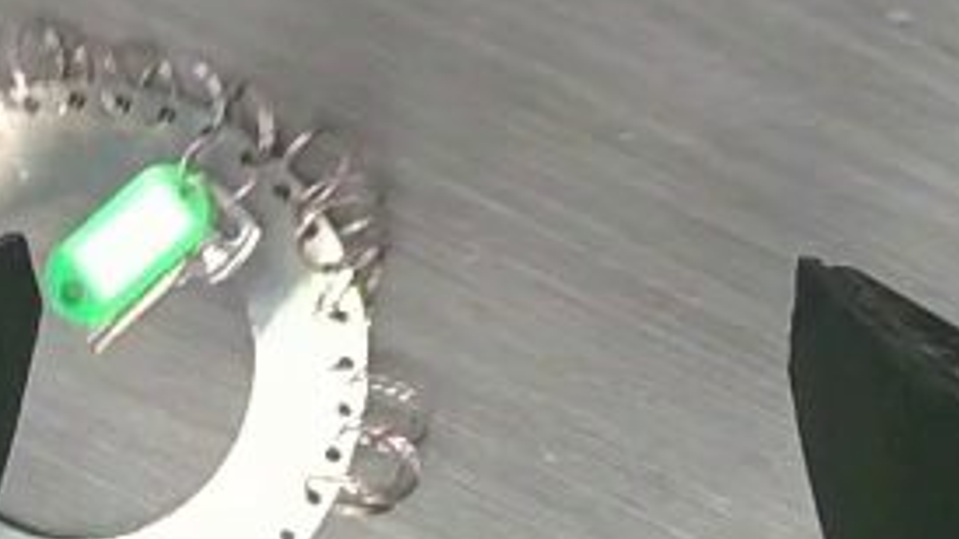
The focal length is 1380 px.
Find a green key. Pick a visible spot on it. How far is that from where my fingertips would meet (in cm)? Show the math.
Where the fingertips would meet: at (402, 294), depth ≈ 14.9 cm
Green key: at (138, 236), depth ≈ 33.1 cm
Forward = object depth - fingertip depth = 33.1 - 14.9 = 18.2 cm
Right of the fingertips ≈ -6.7 cm
Down from the fingertips ≈ 0.8 cm
Total distance = √(forward² + right² + down²) = √(18.2² + (-6.7)² + 0.8²) = 19.4 cm
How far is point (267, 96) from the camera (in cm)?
34.0
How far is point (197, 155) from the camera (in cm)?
33.9
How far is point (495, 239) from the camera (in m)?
0.339
